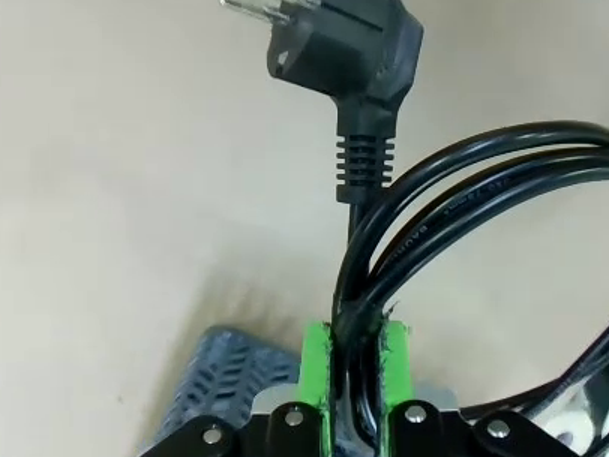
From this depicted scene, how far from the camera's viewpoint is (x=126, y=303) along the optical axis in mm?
388

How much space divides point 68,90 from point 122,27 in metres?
0.06

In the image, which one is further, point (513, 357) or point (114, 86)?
point (513, 357)

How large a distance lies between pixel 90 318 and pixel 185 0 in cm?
24.6

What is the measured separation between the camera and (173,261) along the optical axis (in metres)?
0.37

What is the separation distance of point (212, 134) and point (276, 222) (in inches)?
2.74

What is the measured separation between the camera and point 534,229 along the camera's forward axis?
33.6cm

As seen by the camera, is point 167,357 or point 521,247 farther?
point 167,357

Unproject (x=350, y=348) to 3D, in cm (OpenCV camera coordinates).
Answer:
(1.2, 3.4, 14.9)

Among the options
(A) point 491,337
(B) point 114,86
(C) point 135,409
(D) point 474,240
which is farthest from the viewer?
(C) point 135,409

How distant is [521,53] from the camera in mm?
286

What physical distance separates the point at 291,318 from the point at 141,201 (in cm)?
13.1

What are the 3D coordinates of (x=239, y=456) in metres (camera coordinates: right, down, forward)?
(-0.014, 0.046, 0.104)

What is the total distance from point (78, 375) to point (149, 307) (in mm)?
112

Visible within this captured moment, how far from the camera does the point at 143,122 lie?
32.4cm

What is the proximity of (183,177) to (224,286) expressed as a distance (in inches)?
3.25

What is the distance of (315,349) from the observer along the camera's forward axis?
0.14m

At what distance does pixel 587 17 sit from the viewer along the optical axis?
27.2cm

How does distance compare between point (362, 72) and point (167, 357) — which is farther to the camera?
point (167, 357)

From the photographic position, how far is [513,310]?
364 millimetres

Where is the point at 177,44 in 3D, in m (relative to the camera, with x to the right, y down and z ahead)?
(-0.076, -0.107, 0.302)

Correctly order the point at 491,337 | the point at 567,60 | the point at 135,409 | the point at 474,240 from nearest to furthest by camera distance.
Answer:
the point at 567,60
the point at 474,240
the point at 491,337
the point at 135,409

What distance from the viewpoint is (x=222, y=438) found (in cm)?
10.5
